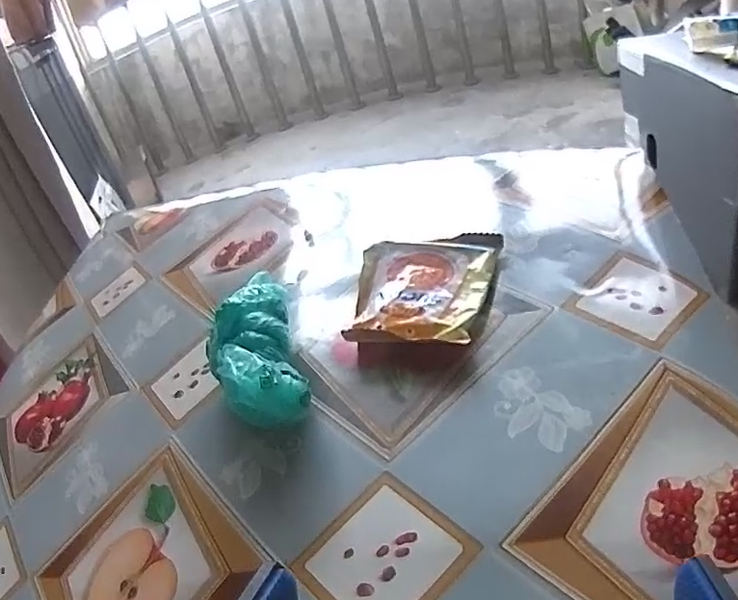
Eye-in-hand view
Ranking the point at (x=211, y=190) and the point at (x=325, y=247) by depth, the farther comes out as the point at (x=211, y=190).
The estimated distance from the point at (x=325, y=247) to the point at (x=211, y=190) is 163cm.
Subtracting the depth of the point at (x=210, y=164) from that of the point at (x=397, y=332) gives -185cm.
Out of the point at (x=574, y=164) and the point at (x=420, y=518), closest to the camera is the point at (x=420, y=518).
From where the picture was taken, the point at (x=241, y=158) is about 209cm away.
